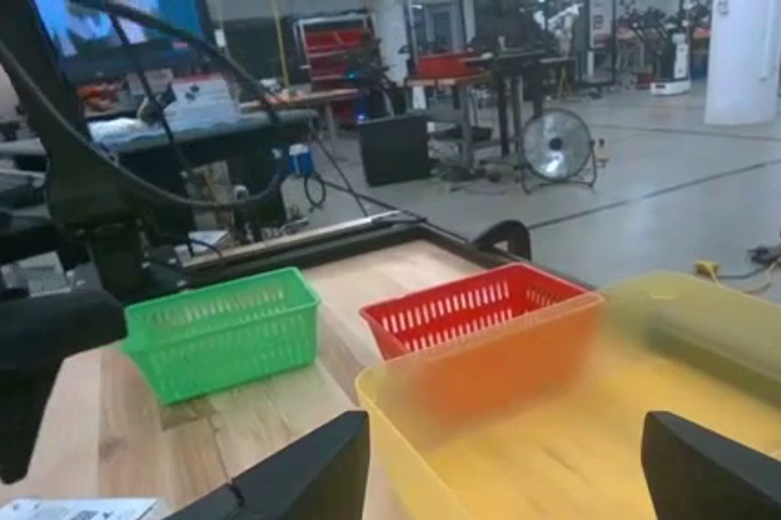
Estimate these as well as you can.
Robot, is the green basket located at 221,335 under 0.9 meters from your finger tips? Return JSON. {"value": true}
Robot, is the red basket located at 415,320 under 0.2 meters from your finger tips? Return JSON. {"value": false}
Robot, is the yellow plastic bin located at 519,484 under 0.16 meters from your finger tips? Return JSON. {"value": false}
